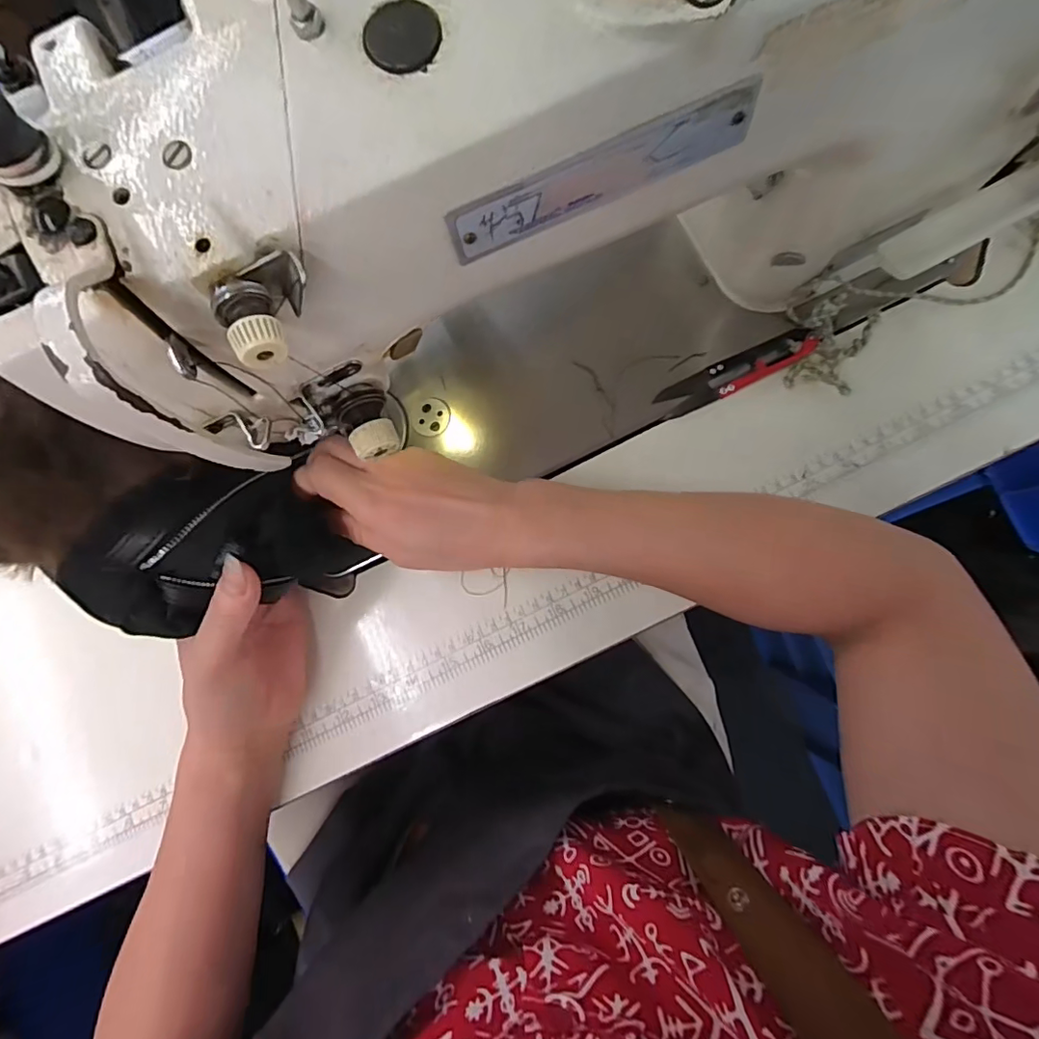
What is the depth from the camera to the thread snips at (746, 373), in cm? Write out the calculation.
Edges: (656, 404), (811, 329)
Physical size across the line of sight ≈ 11.3 cm
Size in pixels = sqrt((811 - 656)^2 + (404 - 329)^2) = 172 px
Focal length ≈ 540 px
Distance from the camera = focal length * physical size / size in pixels = 540 * 11.3 / 172 = 35.5 cm
